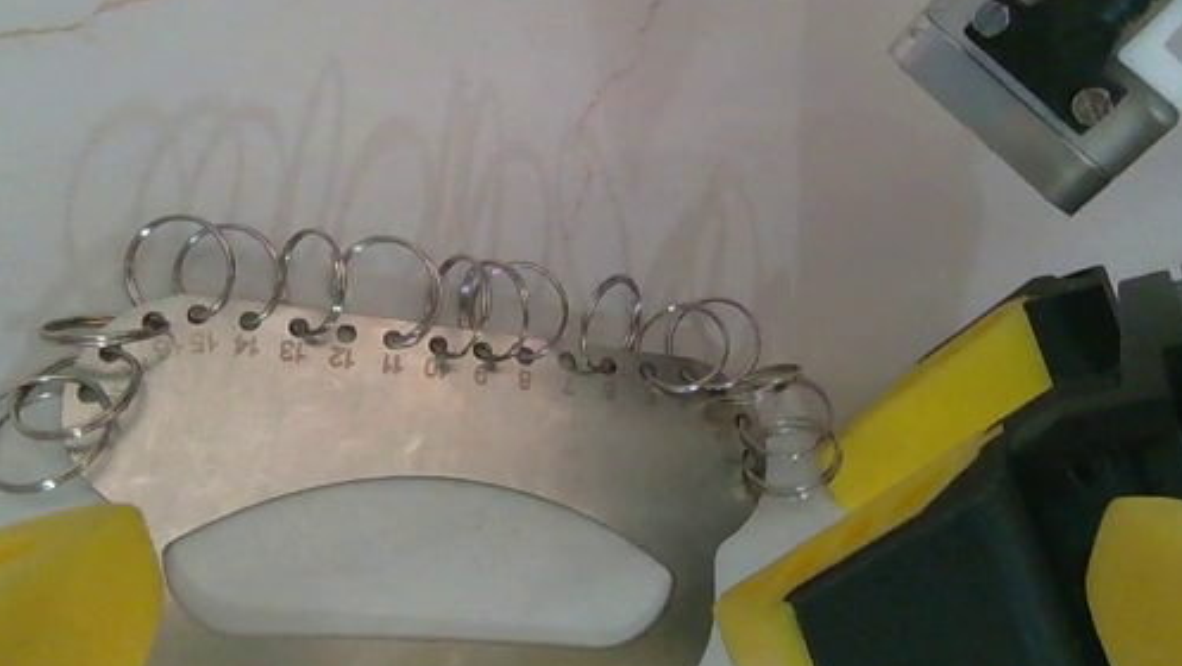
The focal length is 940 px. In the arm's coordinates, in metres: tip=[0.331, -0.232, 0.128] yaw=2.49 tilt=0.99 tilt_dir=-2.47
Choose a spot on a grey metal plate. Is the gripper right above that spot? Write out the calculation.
Grey metal plate: pixel (243, 417)
Going straight down, the gripper lands at: (427, 624)
Gap right in the picture ≈ -0.041 m
Gap up in the picture ≈ 0.038 m
Picture right, in the arm's axes = (cos(yaw), sin(yaw)) = (cos(2.49), sin(2.49)) = (-0.795, 0.606)
Picture up, in the arm's axes = (-sin(yaw), cos(yaw)) = (-0.606, -0.795)
Move = gap right · picture right + gap up · picture up = -0.041 · (-0.795, 0.606) + 0.038 · (-0.606, -0.795) = (0.010, -0.055) m
New position = tip + move = (0.331, -0.232) + (0.010, -0.055) = (0.341, -0.287) m
Distance to move = √(0.010² + (-0.055)²) = 0.056 m
Lined up (within 0.02 m)? 0.056 ≥ 0.02, so no
